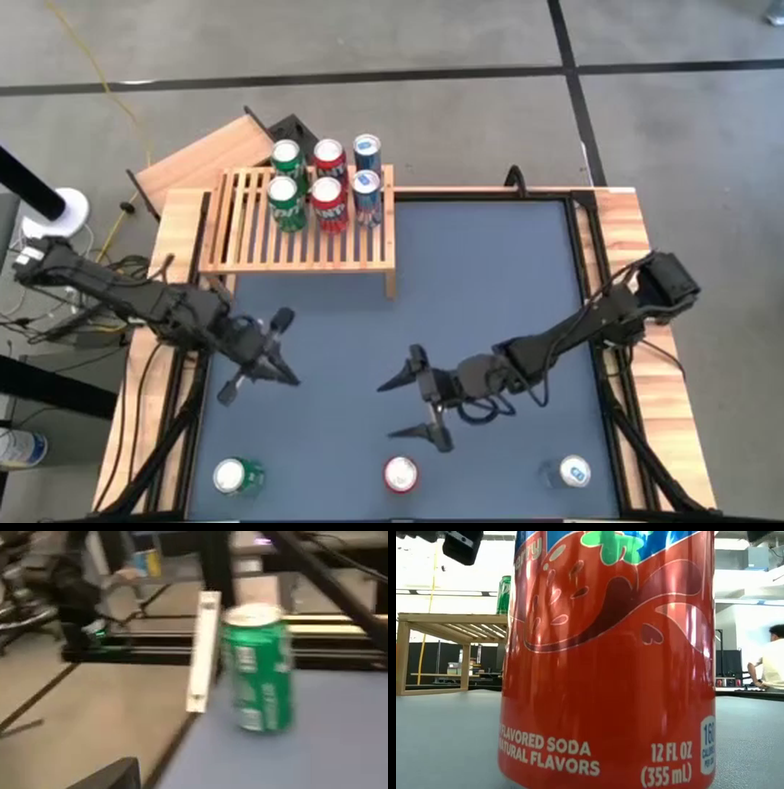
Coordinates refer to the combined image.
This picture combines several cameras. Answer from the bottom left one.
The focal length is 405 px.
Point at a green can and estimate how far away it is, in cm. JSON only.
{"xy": [256, 667], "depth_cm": 37.4}
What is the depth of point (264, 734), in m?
0.426
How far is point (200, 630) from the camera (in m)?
0.496
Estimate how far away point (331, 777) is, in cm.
36.4
